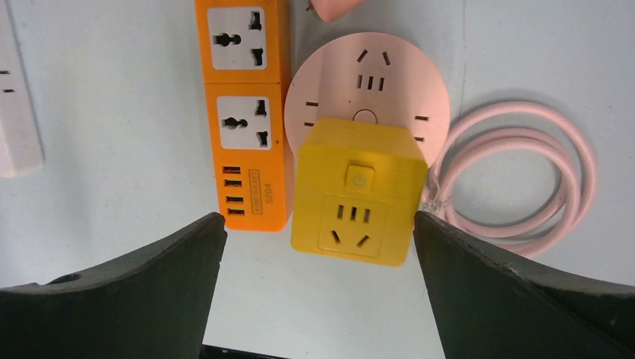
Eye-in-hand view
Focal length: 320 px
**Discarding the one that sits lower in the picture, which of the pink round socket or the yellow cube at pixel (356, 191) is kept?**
the pink round socket

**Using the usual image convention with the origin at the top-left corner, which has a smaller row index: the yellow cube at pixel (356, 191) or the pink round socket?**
the pink round socket

